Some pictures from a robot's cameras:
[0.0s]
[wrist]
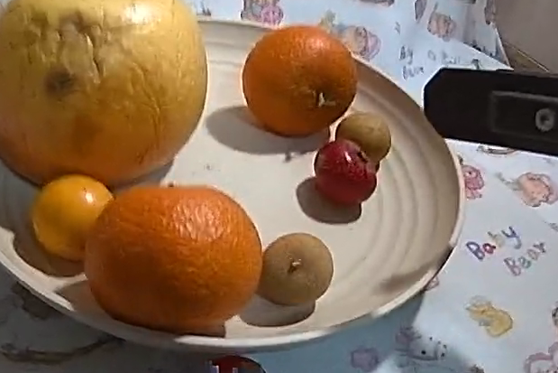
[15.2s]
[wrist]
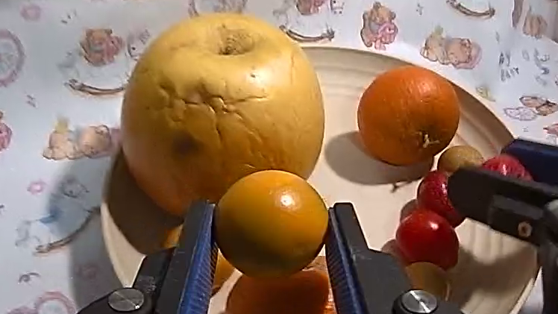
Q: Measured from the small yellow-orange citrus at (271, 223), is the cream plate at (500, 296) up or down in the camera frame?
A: down
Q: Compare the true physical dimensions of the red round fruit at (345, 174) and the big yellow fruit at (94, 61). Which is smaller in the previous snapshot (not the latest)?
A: the red round fruit
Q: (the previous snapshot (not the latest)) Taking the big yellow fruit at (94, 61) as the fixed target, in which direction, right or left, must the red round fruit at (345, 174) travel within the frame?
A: left
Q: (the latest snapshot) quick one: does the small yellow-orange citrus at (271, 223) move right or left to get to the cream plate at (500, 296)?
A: right
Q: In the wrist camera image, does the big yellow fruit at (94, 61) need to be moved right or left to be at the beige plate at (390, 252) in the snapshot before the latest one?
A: right
